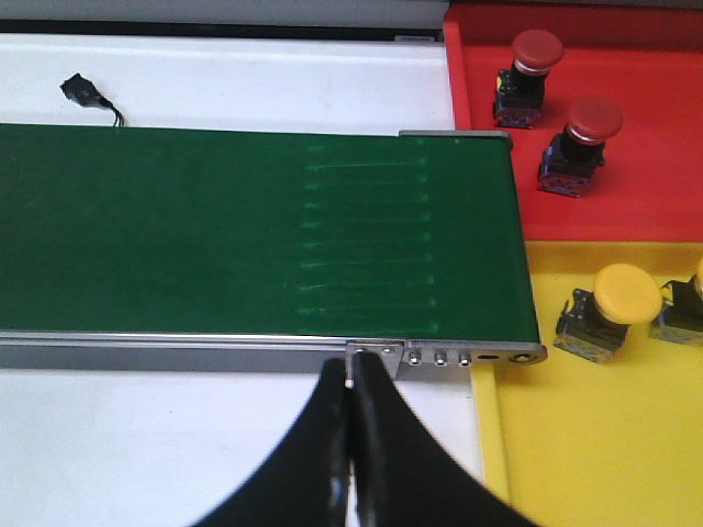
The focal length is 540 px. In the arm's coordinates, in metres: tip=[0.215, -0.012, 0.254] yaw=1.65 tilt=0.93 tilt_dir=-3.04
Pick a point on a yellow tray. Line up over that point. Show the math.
Yellow tray: pixel (589, 444)
Where the gripper would land: (375, 524)
Error right in the image ≈ 0.134 m
Error up in the image ≈ 0.041 m
Image right, in the arm's axes = (cos(yaw), sin(yaw)) = (cos(1.65), sin(1.65)) = (-0.079, 0.997)
Image up, in the arm's axes = (-sin(yaw), cos(yaw)) = (-0.997, -0.079)
Move = error right · image right + error up · image up = 0.134 · (-0.079, 0.997) + 0.041 · (-0.997, -0.079) = (-0.051, 0.130) m
Target = tip + move = (0.215, -0.012) + (-0.051, 0.130) = (0.164, 0.118) m
Distance to move = √((-0.051)² + 0.130²) = 0.140 m
Lined up already (within 0.02 m)? 0.140 ≥ 0.02, so no
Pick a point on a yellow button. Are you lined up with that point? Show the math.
Yellow button: pixel (626, 291)
Where the gripper would land: (375, 524)
Error right in the image ≈ 0.147 m
Error up in the image ≈ 0.104 m
Image right, in the arm's axes = (cos(yaw), sin(yaw)) = (cos(1.65), sin(1.65)) = (-0.079, 0.997)
Image up, in the arm's axes = (-sin(yaw), cos(yaw)) = (-0.997, -0.079)
Move = error right · image right + error up · image up = 0.147 · (-0.079, 0.997) + 0.104 · (-0.997, -0.079) = (-0.115, 0.138) m
Target = tip + move = (0.215, -0.012) + (-0.115, 0.138) = (0.100, 0.126) m
Distance to move = √((-0.115)² + 0.138²) = 0.180 m
Lined up (within 0.02 m)? 0.180 ≥ 0.02, so no
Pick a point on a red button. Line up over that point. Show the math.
Red button: pixel (538, 49)
Where the gripper would land: (375, 524)
Error right in the image ≈ 0.136 m
Error up in the image ≈ 0.300 m
Image right, in the arm's axes = (cos(yaw), sin(yaw)) = (cos(1.65), sin(1.65)) = (-0.079, 0.997)
Image up, in the arm's axes = (-sin(yaw), cos(yaw)) = (-0.997, -0.079)
Move = error right · image right + error up · image up = 0.136 · (-0.079, 0.997) + 0.300 · (-0.997, -0.079) = (-0.310, 0.112) m
Target = tip + move = (0.215, -0.012) + (-0.310, 0.112) = (-0.095, 0.100) m
Distance to move = √((-0.310)² + 0.112²) = 0.330 m
Lined up already (within 0.02 m)? 0.330 ≥ 0.02, so no
